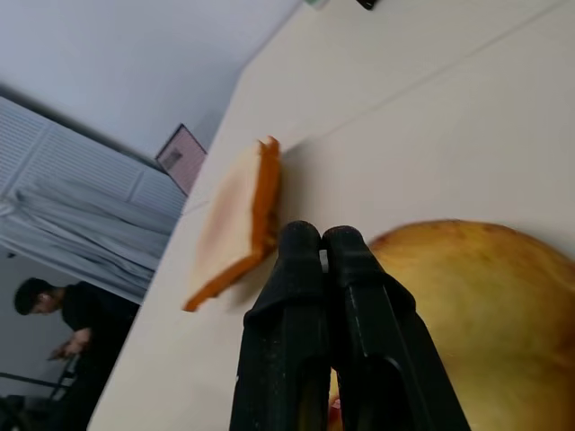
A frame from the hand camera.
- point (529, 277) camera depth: 10.1 centimeters.
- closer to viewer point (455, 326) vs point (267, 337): Point (267, 337).
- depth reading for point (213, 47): 79.0 centimeters.
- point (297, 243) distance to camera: 8.0 centimeters.
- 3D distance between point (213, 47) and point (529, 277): 82.8 centimeters.
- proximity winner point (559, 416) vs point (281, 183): Point (559, 416).
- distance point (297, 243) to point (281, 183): 25.5 centimeters.
